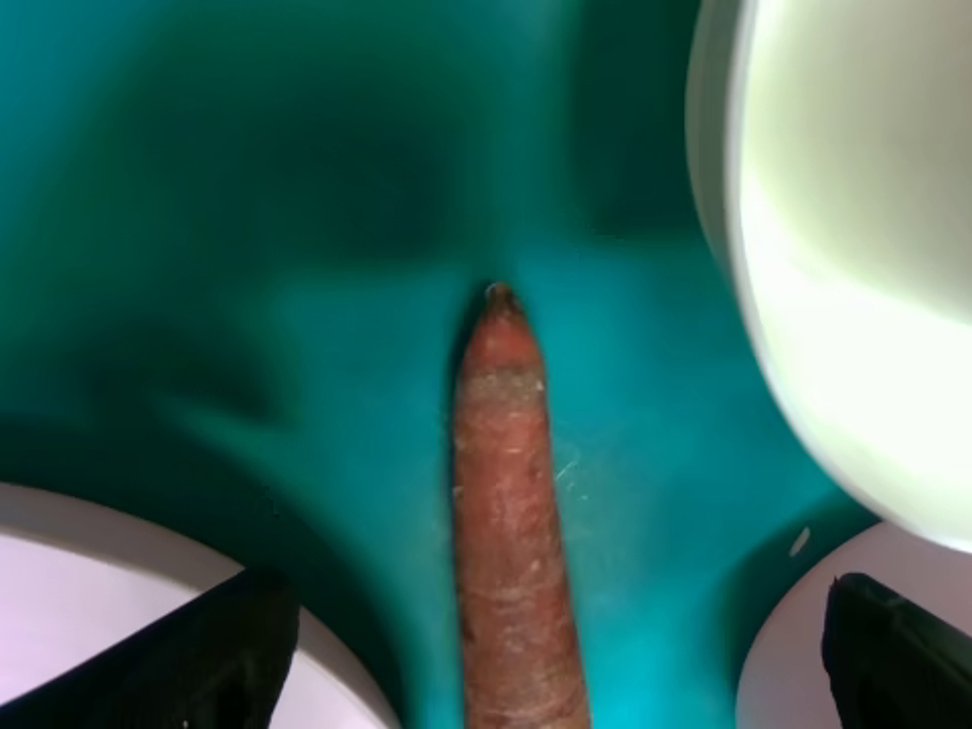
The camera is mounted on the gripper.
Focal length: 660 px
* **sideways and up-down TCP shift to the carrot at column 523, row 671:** left by 0 in, down by 1 in
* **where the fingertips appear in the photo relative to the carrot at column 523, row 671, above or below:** above
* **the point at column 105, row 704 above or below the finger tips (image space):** below
